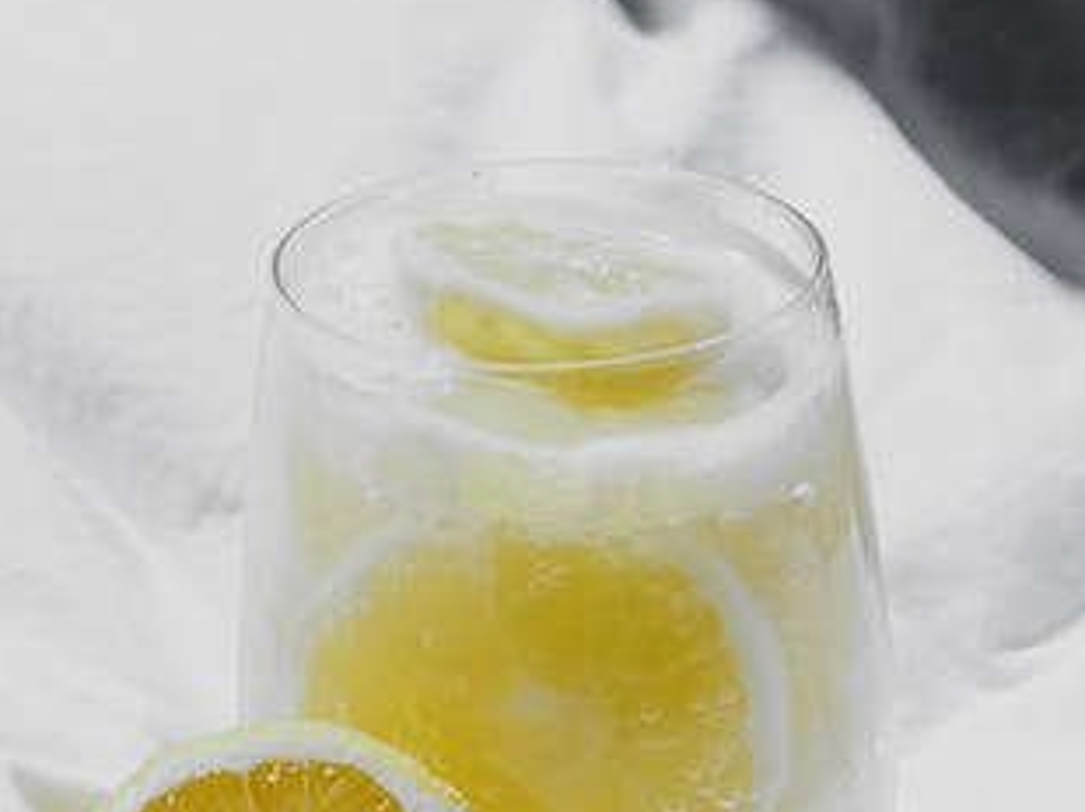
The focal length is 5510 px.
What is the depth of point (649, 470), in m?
0.71
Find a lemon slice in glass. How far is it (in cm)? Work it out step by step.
Pixel: (568, 705)
Endpoints: (334, 586), (771, 806)
Size in pixels = √((771 − 334)² + (806 − 586)²) = 489 px
Actual size ≈ 6.3 cm
Depth = focal length × actual size ÷ size in pixels = 5510 × 6.3 ÷ 489 = 71.0 cm
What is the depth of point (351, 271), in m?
0.76
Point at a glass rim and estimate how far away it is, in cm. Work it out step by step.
Pixel: (586, 180)
Endpoints: (271, 264), (824, 257)
Size in pixels = √((824 − 271)² + (264 − 257)²) = 553 px
Actual size ≈ 7.7 cm
Depth = focal length × actual size ÷ size in pixels = 5510 × 7.7 ÷ 553 = 76.7 cm
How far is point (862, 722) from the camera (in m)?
0.74
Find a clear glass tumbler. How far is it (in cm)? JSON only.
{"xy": [593, 582], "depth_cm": 70.7}
